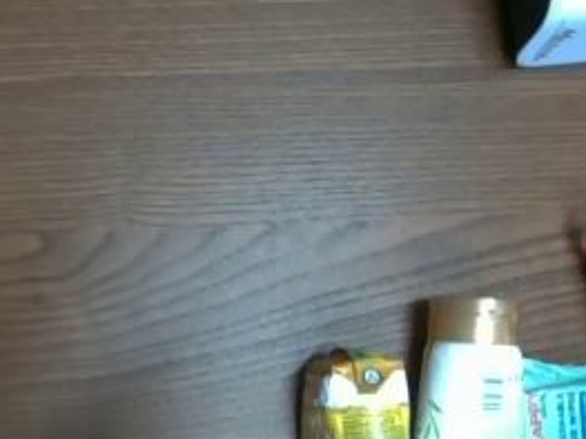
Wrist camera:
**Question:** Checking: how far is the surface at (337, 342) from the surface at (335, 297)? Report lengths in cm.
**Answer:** roughly 2.6cm

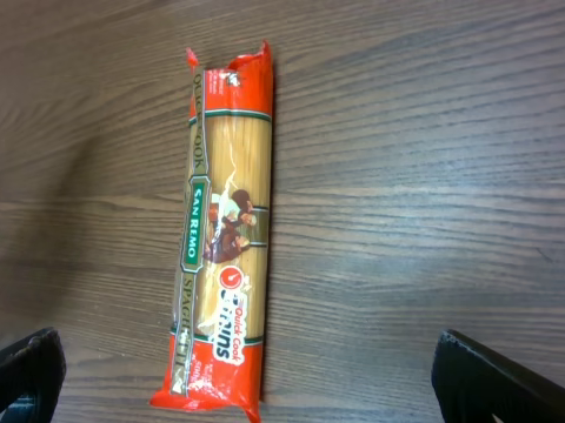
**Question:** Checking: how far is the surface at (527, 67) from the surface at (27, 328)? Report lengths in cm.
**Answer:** roughly 54.5cm

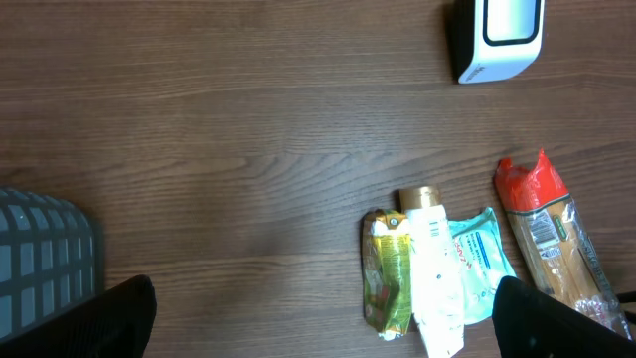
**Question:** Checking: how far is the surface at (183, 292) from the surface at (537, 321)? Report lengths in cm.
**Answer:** roughly 39.0cm

